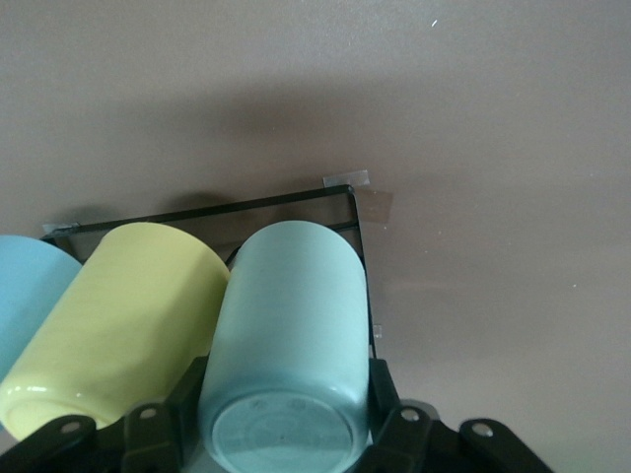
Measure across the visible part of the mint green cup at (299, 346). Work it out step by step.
Real size: about 5.8 cm
Opposite edges: (211, 346), (369, 346)
Apparent size = 369 - 211 = 158 px
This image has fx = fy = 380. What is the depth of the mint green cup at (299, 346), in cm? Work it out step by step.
Depth = focal length * real size / apparent size = 380 * 5.8 / 158 = 13.9 cm
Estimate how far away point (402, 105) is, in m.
0.24
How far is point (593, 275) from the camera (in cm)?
28.9
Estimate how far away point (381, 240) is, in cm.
27.9
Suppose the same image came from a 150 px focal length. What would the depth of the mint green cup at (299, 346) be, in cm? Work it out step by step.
Depth = focal length * real size / apparent size = 150 * 5.8 / 158 = 5.5 cm
